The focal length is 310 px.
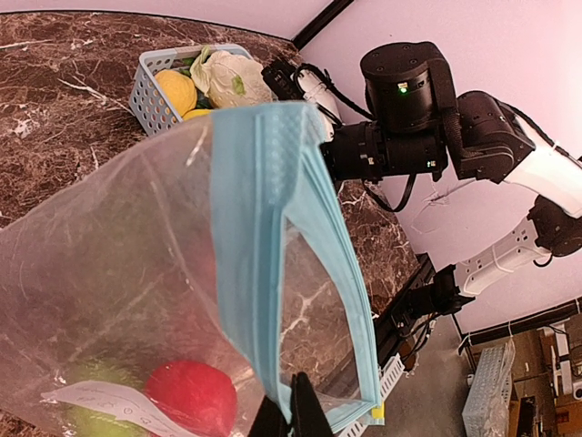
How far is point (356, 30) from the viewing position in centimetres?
75.0

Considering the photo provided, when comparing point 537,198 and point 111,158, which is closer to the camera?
point 111,158

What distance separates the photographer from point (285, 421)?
0.220ft

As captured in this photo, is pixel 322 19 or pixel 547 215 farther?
pixel 322 19

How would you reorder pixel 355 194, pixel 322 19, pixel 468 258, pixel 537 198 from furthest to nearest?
pixel 322 19
pixel 468 258
pixel 355 194
pixel 537 198

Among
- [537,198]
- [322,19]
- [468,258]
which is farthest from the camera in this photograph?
[322,19]

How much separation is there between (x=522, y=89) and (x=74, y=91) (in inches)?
34.03

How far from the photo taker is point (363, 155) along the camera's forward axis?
0.917ft

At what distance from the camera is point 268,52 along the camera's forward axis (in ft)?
2.259

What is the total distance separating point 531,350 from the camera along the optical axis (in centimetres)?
383.1

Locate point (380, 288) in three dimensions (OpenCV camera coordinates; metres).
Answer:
(0.193, 0.135, 0.589)

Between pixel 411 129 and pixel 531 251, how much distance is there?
33.2cm

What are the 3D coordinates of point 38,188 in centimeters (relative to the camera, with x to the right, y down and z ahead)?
(-26.5, -3.4, 26.5)

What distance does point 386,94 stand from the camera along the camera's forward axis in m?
0.216

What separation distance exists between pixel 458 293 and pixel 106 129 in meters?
0.628

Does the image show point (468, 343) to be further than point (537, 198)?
Yes

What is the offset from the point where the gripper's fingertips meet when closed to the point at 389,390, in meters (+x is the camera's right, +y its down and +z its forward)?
(0.190, 0.253, 0.391)

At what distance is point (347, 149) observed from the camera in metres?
0.284

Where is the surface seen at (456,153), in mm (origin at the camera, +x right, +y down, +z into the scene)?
(150, -57, 236)

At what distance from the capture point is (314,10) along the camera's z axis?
29.46 inches

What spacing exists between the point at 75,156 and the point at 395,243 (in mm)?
653

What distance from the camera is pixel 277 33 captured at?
0.764 metres

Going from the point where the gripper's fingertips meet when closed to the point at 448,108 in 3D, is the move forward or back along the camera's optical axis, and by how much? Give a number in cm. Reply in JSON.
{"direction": "forward", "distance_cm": 13.0}

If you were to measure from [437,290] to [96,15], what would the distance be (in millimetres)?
814

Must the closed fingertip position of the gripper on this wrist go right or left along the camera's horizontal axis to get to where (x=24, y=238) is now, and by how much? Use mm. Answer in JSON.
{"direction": "left", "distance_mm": 253}

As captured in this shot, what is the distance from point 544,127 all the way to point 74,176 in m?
0.878

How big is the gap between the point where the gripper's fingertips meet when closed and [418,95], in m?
0.217
